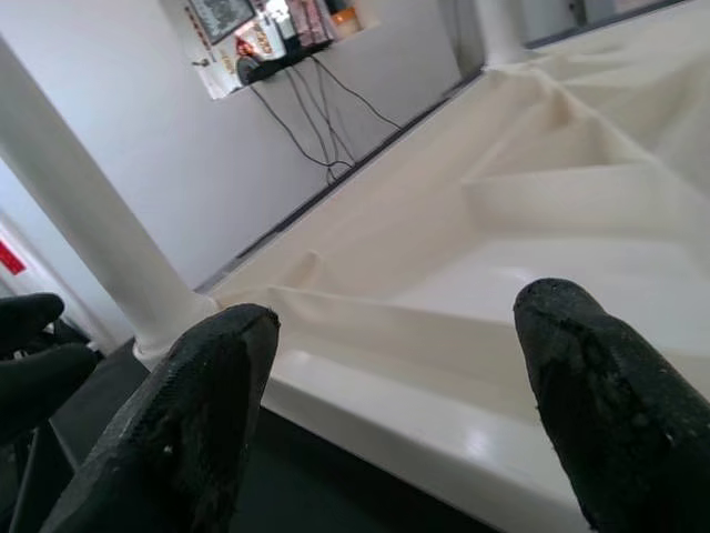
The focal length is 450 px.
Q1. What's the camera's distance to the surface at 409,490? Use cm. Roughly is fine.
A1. ~15 centimeters

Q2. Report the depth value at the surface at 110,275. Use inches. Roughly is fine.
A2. ~10 inches

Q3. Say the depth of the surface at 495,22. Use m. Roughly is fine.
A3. ~0.42 meters

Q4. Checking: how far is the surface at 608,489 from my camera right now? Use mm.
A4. ~67 millimeters

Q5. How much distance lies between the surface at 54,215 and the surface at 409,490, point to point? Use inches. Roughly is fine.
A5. ~8 inches

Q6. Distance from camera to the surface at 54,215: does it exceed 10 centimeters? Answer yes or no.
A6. yes

